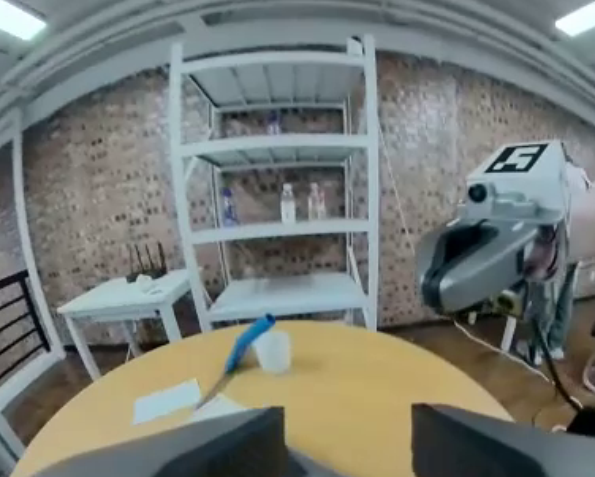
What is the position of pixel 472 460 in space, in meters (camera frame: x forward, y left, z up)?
(0.035, -0.046, -0.058)

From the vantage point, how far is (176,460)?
1.33 inches

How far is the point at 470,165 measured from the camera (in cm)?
177.5

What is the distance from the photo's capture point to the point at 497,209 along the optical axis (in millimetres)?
157

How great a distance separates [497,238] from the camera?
0.129 metres

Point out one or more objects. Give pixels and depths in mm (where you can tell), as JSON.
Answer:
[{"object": "white shelf", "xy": [279, 228]}, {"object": "small white cup", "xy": [271, 351], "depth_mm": 470}]

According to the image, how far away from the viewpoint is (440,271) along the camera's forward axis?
12.5 cm

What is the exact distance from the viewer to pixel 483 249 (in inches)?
4.92

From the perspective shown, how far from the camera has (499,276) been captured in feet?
0.380

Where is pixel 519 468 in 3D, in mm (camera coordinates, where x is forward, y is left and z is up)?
(22, -46, -47)

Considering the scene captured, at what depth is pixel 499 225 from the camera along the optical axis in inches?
5.59
